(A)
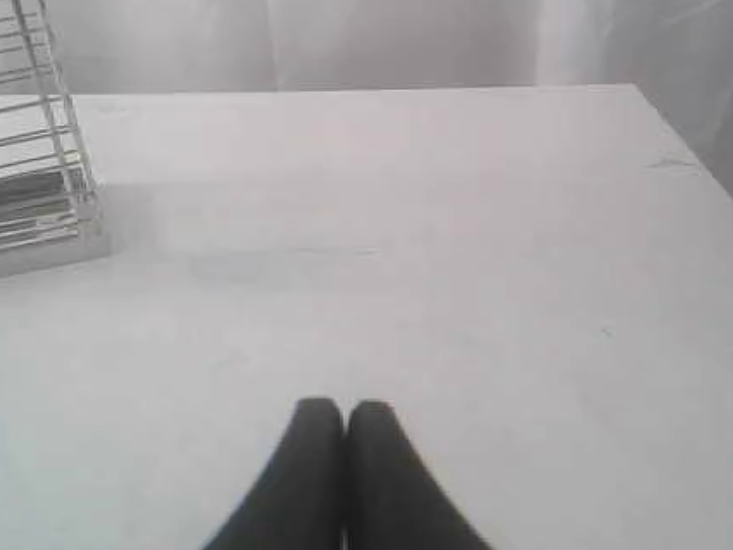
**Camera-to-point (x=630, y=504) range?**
34.7 cm, roughly.

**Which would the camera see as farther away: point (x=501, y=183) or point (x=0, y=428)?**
I think point (x=501, y=183).

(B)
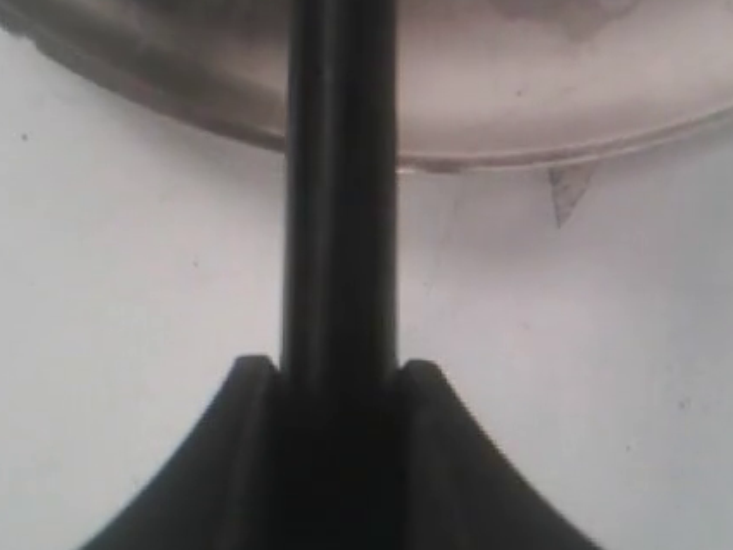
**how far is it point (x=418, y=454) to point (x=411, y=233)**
approx 8.1 cm

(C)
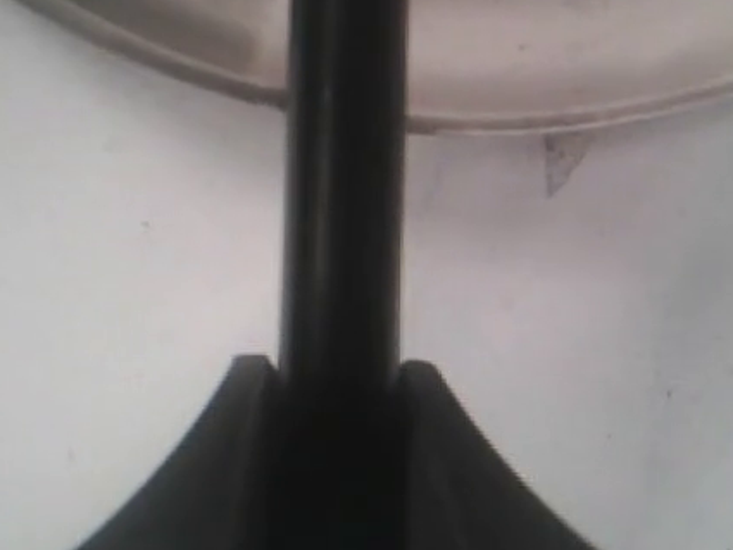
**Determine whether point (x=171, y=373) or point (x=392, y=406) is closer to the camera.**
Point (x=392, y=406).

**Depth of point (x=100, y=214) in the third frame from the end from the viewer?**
51.6 cm or so.

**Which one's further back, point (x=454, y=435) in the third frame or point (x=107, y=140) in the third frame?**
Point (x=107, y=140) in the third frame sits farther back.

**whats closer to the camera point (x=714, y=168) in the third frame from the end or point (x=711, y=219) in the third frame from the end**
I'd say point (x=711, y=219) in the third frame from the end.

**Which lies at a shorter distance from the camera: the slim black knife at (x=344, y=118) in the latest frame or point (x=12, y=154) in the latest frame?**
The slim black knife at (x=344, y=118) in the latest frame sits closer.

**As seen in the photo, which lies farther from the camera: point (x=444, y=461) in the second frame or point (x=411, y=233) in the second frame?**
I think point (x=411, y=233) in the second frame.

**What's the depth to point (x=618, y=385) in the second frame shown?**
Maybe 18.0 cm.

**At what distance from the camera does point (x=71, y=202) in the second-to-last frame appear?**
Somewhere near 16.7 cm.

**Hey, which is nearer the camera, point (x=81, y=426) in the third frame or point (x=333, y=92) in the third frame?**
Should be point (x=333, y=92) in the third frame.

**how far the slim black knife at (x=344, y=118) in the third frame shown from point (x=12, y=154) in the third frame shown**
7.2 cm or so.

